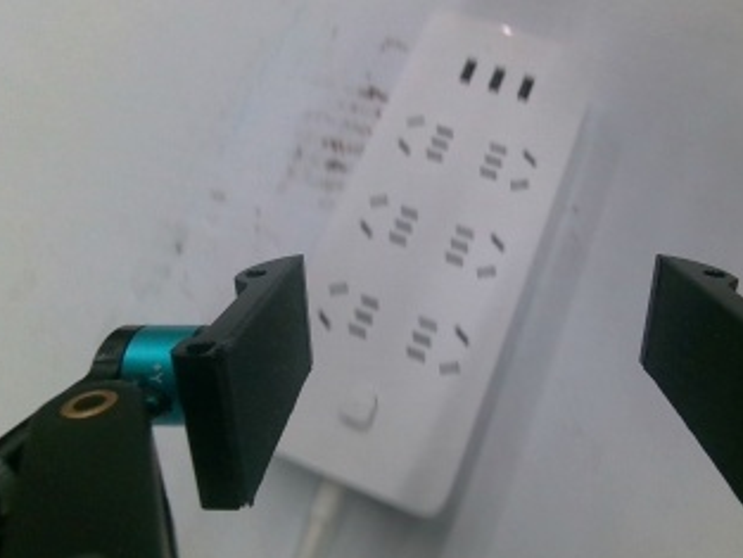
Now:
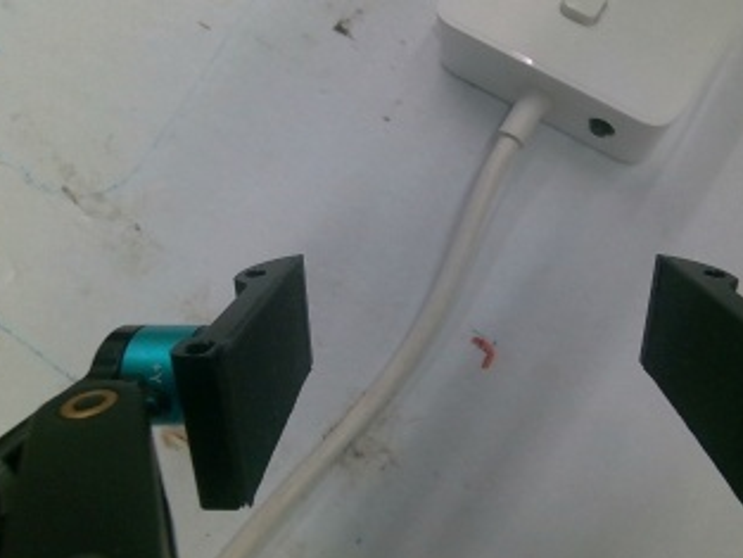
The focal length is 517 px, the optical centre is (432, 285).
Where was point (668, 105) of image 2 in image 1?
[435, 492]
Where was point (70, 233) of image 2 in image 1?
out of view
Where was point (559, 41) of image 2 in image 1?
[341, 445]
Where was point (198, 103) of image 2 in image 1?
hidden
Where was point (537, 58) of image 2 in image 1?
[324, 463]
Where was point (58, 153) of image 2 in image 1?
out of view
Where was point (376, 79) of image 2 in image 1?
hidden
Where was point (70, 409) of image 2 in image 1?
on the gripper
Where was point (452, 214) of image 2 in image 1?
out of view
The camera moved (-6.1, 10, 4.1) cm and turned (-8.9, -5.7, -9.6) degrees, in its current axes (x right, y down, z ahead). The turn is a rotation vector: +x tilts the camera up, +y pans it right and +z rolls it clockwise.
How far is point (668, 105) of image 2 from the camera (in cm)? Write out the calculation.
Match in image 1: (435, 492)
Lens distortion: small
Without the rotation = (435, 492) rotated by (8.9, 5.7, 9.6) degrees = (459, 406)
Parallax in y = 406 − 105 = 301 px
Pixels from centre = 406 − 285 = 121 px
Depth = (focal length × move down − pixels from centre × move ahead) / parallax = (517 × 10 − 121 × 4.1) / 301 = (5170 − 496.1) / 301 = 4673.9 / 301 = 15.5 cm
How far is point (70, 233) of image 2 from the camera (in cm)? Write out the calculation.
Match in image 1: out of view, so can't triangulate
Depth ≈ 19.9 cm
